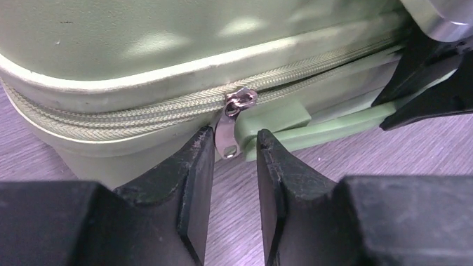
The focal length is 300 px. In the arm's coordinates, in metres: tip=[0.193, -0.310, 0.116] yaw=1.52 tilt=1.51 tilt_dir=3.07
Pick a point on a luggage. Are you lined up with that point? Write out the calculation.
Luggage: pixel (131, 22)
Going straight down, the gripper lands at: (234, 135)
Offset right in the picture ≈ -0.047 m
Offset up in the picture ≈ -0.007 m, after correcting for the viewing angle (in raw pixels, the point is above the landing spot)
Picture right, in the arm's axes = (cos(yaw), sin(yaw)) = (cos(1.52), sin(1.52)) = (0.051, 0.999)
Picture up, in the arm's axes = (-sin(yaw), cos(yaw)) = (-0.999, 0.051)
Move = offset right * picture right + offset up * picture up = -0.047 * (0.051, 0.999) + (-0.007) * (-0.999, 0.051) = (0.005, -0.047) m
Target = tip + move = (0.193, -0.310) + (0.005, -0.047) = (0.198, -0.357) m
Distance to move = sqrt(0.005^2 + (-0.047)^2) = 0.047 m
Lined up (within 0.02 m)? 0.047 >= 0.02, so no
